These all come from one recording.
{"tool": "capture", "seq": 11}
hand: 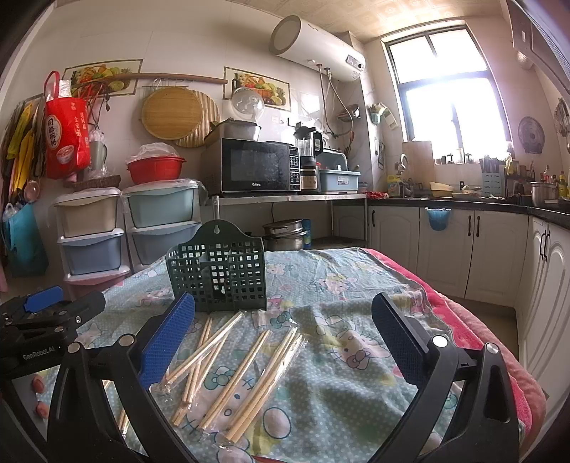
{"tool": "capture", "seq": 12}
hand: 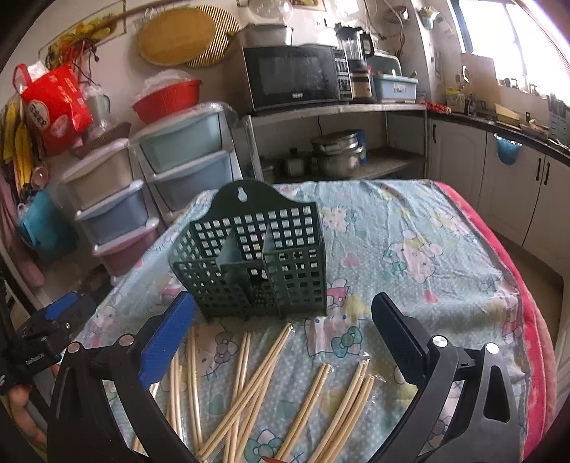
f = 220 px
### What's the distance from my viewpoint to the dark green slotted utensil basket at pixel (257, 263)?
22.3 centimetres

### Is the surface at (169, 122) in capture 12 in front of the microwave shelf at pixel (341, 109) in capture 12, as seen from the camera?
Yes

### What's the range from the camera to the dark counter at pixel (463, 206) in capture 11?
100.9 centimetres

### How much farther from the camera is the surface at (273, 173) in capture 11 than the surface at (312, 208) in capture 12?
84.2 centimetres

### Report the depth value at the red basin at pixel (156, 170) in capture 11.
79.4 centimetres

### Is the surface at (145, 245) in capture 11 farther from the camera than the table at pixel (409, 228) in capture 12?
Yes

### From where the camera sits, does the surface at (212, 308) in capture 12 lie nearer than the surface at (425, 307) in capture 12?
No

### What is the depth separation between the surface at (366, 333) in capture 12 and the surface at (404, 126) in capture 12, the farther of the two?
102.6 centimetres

